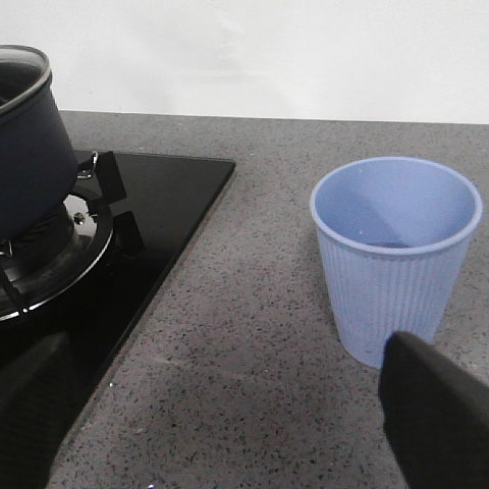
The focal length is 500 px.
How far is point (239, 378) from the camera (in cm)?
31.2
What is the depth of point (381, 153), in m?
0.48
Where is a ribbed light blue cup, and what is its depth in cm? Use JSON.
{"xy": [397, 218], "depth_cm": 30.0}
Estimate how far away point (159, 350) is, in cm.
33.9
